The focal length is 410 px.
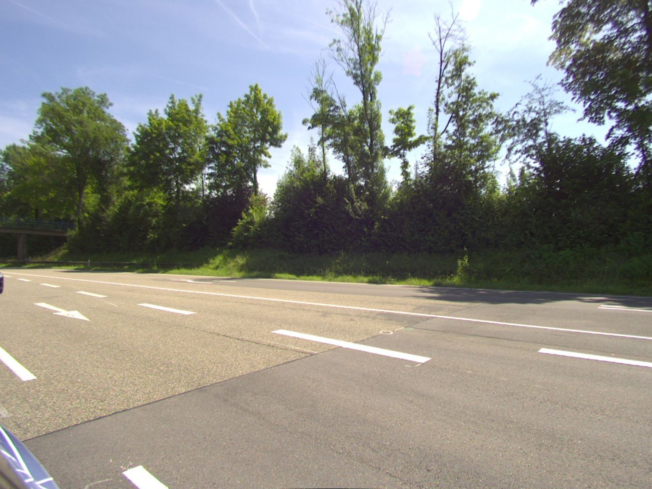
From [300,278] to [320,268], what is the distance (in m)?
2.32

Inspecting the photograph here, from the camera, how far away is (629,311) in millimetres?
8163

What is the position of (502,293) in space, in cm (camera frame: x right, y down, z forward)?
(572, 153, 1306)

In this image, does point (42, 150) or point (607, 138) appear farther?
point (42, 150)

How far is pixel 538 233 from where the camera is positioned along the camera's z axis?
17.6m

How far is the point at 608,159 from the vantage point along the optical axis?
1599cm

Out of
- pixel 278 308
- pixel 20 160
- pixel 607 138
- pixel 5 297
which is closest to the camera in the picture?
pixel 278 308

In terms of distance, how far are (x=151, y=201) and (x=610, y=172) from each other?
38.8 meters

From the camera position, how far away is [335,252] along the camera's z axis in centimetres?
2474

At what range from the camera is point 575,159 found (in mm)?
17861

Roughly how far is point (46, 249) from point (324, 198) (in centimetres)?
5501

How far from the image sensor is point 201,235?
3602 centimetres

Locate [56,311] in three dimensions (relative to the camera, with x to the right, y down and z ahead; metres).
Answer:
(-6.91, 1.66, 10.60)

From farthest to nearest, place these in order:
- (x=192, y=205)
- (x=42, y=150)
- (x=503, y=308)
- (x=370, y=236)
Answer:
1. (x=42, y=150)
2. (x=192, y=205)
3. (x=370, y=236)
4. (x=503, y=308)

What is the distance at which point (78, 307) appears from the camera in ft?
36.9

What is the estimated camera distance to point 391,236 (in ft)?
72.7

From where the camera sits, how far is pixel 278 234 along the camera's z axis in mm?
29129

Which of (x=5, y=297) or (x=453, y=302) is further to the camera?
(x=5, y=297)

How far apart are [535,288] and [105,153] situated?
5060 cm

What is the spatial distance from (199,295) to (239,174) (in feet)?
71.4

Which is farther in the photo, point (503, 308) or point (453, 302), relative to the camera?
point (453, 302)

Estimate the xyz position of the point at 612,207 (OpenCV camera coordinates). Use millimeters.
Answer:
(11633, -1458, 16259)

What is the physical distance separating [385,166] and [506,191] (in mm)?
7496
